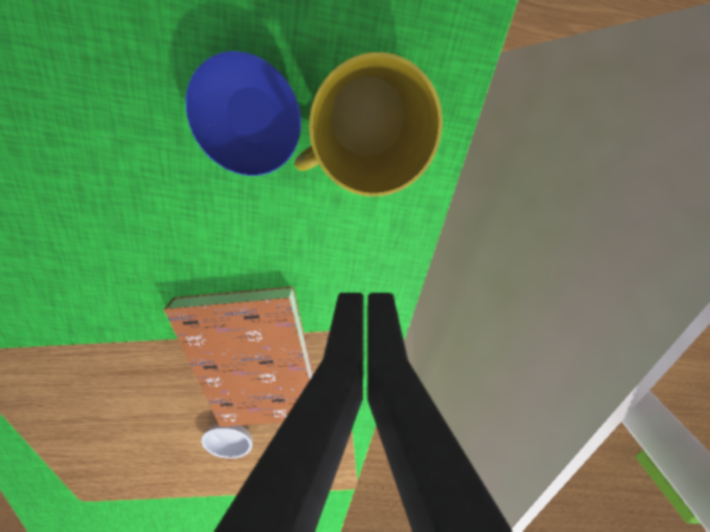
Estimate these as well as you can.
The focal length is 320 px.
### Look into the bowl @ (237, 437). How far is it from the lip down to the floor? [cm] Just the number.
1.9

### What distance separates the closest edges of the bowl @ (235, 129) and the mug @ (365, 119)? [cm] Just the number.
0.8

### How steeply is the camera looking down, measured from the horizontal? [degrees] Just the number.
61

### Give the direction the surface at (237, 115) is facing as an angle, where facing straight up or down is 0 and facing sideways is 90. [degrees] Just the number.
0

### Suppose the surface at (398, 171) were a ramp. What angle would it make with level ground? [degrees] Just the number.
88

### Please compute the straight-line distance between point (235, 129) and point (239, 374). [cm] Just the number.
33.6

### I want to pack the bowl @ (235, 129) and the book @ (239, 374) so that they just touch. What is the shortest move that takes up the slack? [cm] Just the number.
15.7

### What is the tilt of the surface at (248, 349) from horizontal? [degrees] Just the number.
0

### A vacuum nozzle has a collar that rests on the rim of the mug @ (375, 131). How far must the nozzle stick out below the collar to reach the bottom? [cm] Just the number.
11.5

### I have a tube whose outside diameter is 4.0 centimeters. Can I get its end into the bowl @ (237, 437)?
yes

